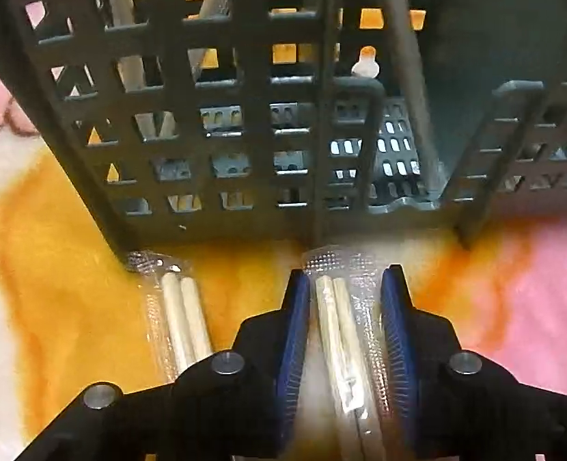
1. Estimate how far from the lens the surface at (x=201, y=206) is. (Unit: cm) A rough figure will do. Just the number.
11
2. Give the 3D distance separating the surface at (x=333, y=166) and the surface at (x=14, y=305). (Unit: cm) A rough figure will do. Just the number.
11
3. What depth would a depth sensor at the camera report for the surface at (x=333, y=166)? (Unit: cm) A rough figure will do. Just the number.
10
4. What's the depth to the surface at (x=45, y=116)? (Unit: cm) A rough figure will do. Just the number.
7
